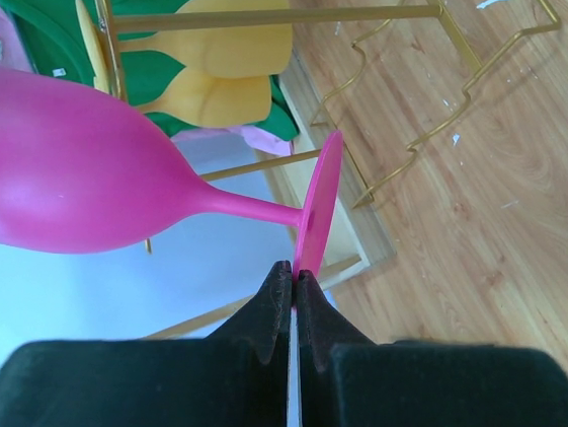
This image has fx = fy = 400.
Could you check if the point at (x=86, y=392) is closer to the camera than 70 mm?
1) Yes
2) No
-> 1
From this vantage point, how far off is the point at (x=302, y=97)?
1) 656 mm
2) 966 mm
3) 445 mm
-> 1
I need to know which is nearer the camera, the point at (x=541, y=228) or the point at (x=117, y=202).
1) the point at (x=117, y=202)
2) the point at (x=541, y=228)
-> 1
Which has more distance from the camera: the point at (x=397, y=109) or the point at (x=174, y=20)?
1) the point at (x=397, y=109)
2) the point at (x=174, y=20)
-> 1
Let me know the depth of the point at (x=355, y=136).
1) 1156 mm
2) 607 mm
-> 2
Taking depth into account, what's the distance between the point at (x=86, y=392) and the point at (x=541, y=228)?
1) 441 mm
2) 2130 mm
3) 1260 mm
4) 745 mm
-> 1
